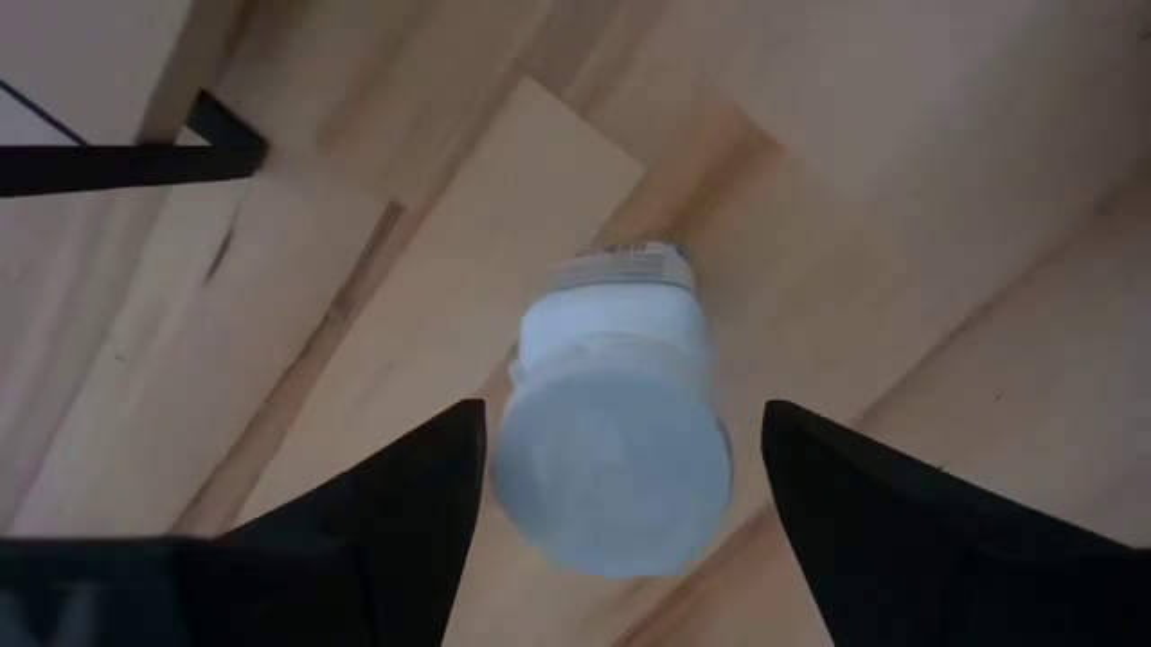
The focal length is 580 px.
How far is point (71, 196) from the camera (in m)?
0.184
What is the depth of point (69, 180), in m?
0.116
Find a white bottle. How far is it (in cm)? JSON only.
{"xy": [614, 452], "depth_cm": 9.2}
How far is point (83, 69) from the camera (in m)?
0.123
